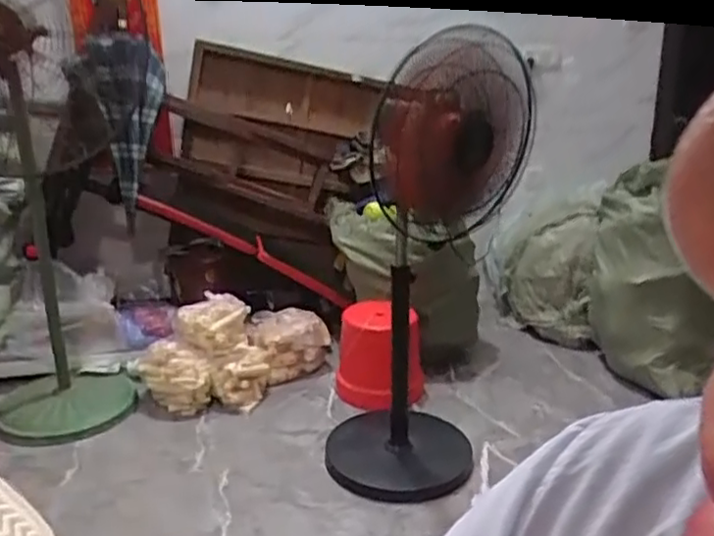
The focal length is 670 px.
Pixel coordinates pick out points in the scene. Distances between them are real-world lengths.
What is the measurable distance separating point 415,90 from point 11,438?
1.657 meters

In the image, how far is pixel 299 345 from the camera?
2.410m

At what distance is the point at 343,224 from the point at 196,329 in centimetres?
66.9

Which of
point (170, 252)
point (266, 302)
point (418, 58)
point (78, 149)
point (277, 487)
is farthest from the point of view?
point (266, 302)

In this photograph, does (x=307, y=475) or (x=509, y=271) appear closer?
(x=307, y=475)

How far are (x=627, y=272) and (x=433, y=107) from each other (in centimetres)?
120.9

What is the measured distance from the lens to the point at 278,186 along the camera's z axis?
112.72 inches

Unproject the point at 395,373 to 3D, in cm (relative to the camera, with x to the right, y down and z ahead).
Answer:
(11.7, 31.9, 201.6)

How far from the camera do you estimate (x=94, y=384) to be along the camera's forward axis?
2.269m

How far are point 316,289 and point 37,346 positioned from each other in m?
1.098

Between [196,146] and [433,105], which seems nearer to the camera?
[433,105]

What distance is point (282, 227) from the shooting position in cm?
283.5

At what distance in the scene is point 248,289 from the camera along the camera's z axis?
8.157 feet

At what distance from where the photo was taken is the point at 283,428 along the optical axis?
2079mm

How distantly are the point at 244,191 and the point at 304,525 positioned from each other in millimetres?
1485

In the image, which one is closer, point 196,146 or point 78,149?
point 78,149

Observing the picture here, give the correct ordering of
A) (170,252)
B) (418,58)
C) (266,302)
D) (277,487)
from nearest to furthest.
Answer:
1. (418,58)
2. (277,487)
3. (170,252)
4. (266,302)

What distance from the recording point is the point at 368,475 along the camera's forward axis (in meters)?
1.780

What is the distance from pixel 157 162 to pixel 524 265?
153.6 centimetres

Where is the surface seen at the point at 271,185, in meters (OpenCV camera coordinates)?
(-0.369, -0.356, 2.864)

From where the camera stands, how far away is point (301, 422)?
2104mm

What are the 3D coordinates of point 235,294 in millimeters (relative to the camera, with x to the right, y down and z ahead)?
(-441, 98, 2429)

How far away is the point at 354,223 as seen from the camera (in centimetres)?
248.7
